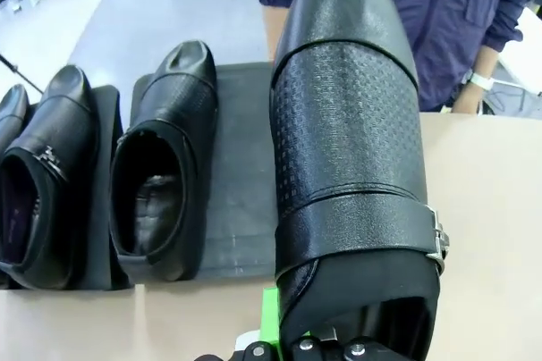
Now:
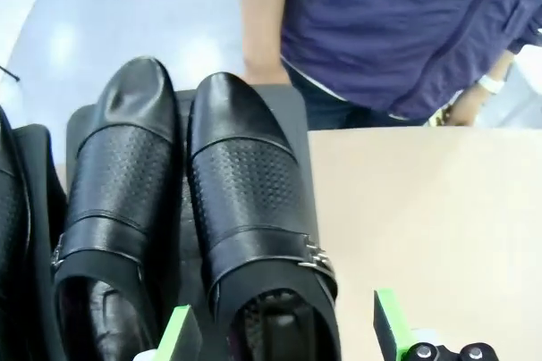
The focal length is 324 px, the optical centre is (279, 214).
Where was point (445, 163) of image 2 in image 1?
[437, 139]
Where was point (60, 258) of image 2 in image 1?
[126, 136]
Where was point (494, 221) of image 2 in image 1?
[487, 186]
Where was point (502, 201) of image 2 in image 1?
[494, 171]
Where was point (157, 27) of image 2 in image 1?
hidden
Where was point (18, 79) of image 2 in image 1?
hidden
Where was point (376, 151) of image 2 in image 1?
hidden
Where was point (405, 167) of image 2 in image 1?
hidden
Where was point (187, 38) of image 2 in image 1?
hidden
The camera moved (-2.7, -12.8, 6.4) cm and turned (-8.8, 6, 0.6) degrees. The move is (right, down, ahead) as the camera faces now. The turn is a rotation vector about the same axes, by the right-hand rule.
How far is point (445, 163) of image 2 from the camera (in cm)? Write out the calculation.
Same point in image 1: (437, 139)
Lens distortion: too large to triangulate
Depth by eye ≈ 41.3 cm
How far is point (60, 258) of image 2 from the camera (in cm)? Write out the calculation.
Same point in image 1: (126, 136)
Lens distortion: too large to triangulate
Depth by eye ≈ 15.9 cm
